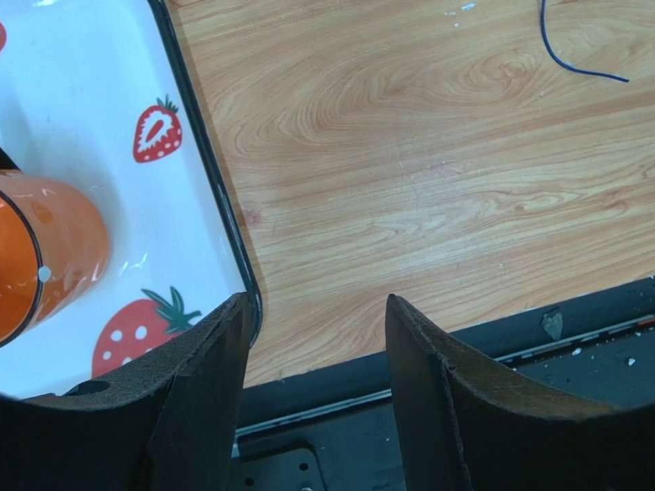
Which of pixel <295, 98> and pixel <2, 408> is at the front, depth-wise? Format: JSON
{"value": "pixel <2, 408>"}

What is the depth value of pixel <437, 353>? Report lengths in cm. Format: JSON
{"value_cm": 9.2}

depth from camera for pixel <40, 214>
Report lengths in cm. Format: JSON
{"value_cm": 21.2}

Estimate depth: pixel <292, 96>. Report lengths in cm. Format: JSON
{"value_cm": 28.8}

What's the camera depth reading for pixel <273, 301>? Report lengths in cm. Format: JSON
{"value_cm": 30.5}

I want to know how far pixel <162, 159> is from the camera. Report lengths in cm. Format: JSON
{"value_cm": 28.2}

